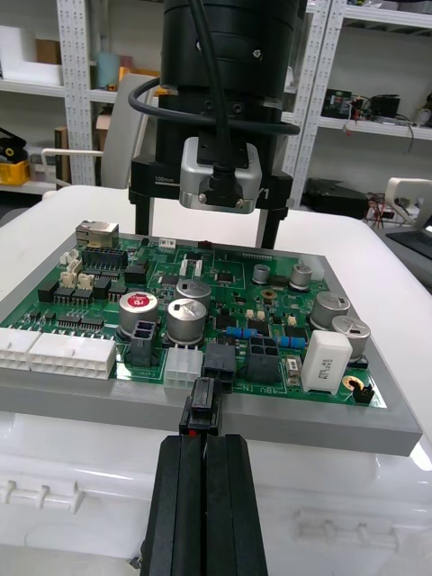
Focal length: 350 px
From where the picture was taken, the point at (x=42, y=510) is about 18 cm away.
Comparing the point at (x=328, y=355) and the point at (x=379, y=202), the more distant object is the point at (x=379, y=202).
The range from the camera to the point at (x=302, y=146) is 227 cm.
